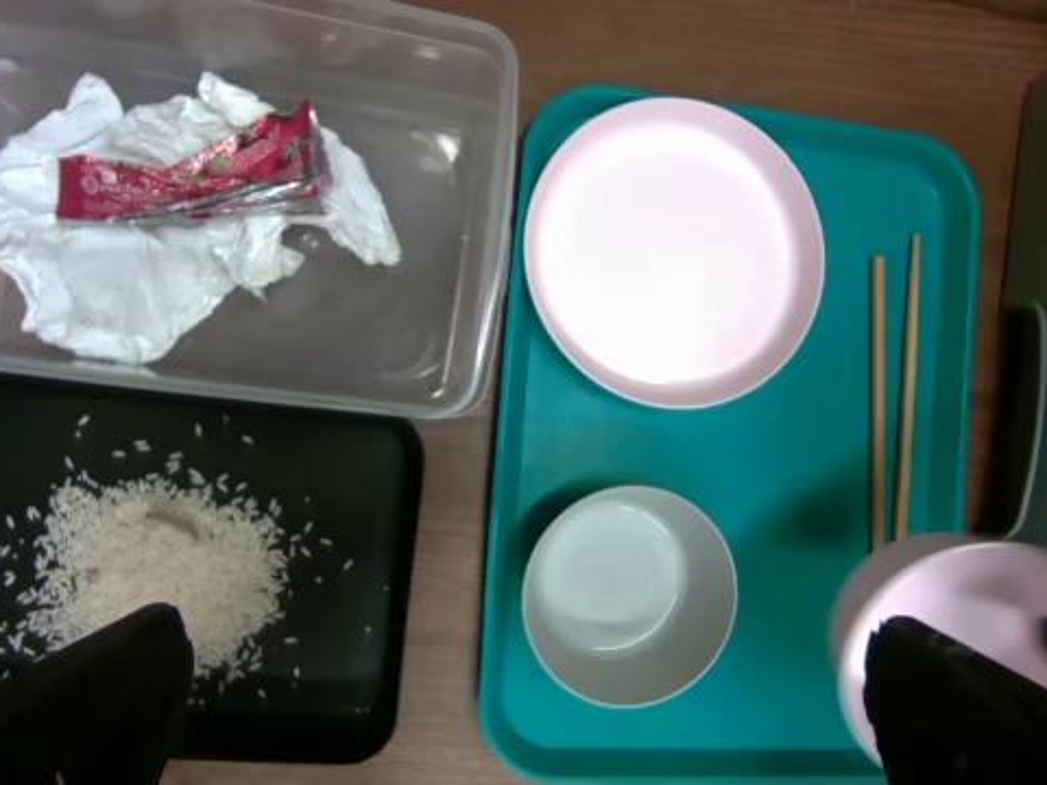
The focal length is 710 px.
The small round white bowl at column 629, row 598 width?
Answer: 12 cm
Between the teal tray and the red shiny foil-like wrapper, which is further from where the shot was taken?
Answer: The teal tray
